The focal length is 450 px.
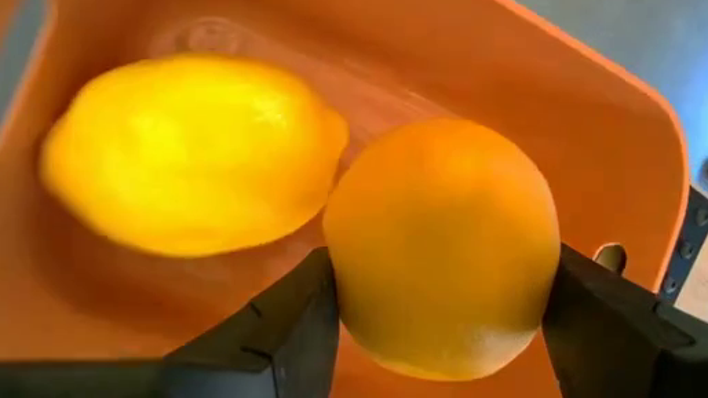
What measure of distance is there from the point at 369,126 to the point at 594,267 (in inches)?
4.82

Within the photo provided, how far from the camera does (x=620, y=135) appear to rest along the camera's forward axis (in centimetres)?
15.0

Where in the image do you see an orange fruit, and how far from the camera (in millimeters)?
(441, 247), 83 millimeters

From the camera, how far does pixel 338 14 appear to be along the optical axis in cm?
16.0

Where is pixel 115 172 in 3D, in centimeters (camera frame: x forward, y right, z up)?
(13.3, -6.9, 0.8)

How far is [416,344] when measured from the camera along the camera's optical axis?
0.294 feet

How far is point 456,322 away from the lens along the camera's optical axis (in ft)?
0.283

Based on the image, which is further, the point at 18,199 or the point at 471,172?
the point at 18,199

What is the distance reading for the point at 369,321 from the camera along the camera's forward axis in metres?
0.092

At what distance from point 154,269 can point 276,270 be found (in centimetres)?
4.6

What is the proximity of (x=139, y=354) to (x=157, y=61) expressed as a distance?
91 mm

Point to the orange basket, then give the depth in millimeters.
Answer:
(604,113), 150 millimeters

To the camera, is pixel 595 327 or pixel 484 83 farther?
pixel 484 83

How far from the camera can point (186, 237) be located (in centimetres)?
14.4

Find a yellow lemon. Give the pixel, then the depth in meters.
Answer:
(190,153), 0.137 meters

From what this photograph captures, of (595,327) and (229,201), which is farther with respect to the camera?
(229,201)

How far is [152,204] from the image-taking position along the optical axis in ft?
0.452

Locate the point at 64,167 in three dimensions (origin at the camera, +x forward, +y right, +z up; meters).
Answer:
(0.133, -0.083, 0.009)

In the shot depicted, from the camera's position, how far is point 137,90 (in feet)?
0.428

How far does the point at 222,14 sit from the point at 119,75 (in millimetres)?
58
